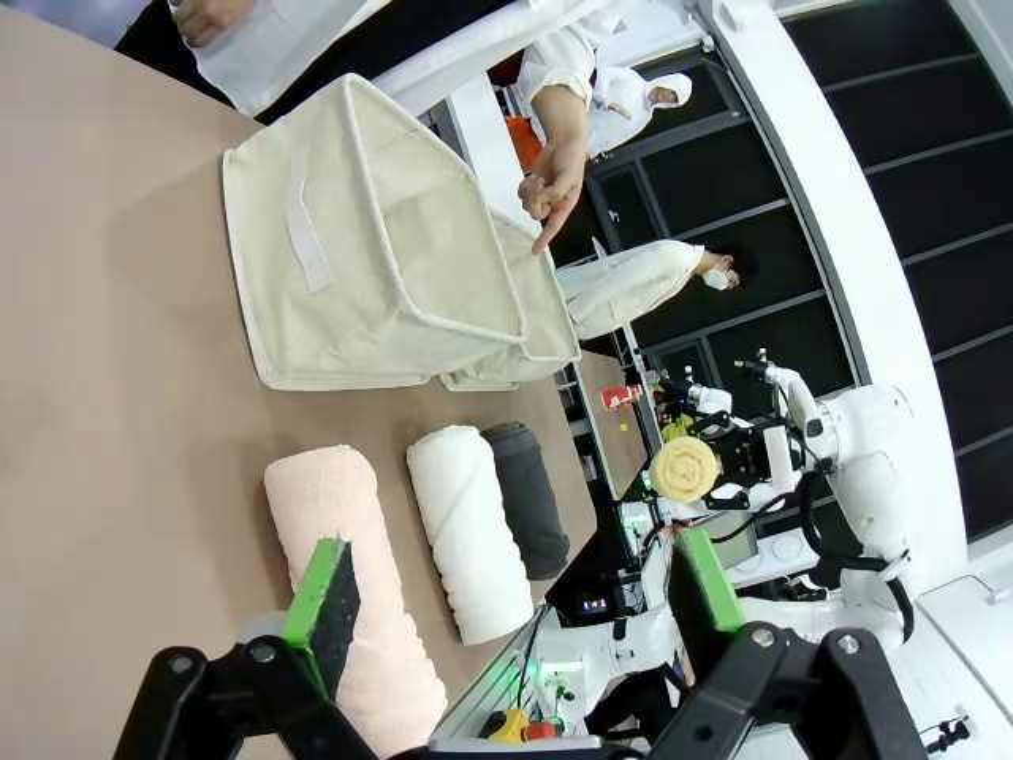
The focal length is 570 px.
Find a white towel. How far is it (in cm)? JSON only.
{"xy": [469, 532], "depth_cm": 52.8}
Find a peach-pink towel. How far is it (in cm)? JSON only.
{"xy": [385, 646], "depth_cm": 33.8}
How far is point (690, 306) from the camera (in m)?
4.02
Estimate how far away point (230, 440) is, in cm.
35.6
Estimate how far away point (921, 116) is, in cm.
312.5
